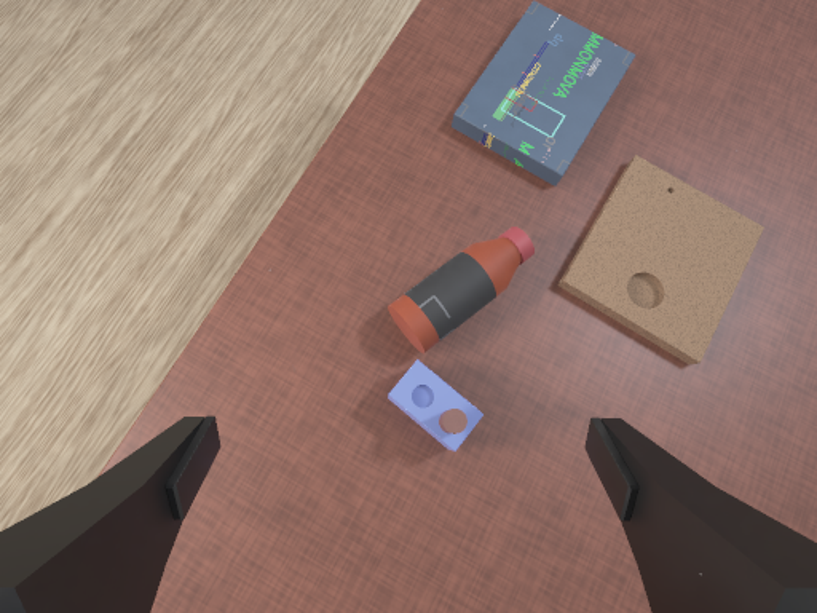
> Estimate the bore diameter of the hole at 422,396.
about 0.7 in
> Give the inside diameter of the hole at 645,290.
about 1.3 in
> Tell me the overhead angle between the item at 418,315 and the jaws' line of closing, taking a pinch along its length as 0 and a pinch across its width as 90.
about 38 degrees
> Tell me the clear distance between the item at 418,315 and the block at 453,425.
about 0.4 in
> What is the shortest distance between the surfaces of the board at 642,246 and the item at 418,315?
about 1.3 in
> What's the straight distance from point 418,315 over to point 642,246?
about 8.4 in
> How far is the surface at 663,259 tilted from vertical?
about 90 degrees
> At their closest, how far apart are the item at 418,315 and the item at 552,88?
about 2.8 in
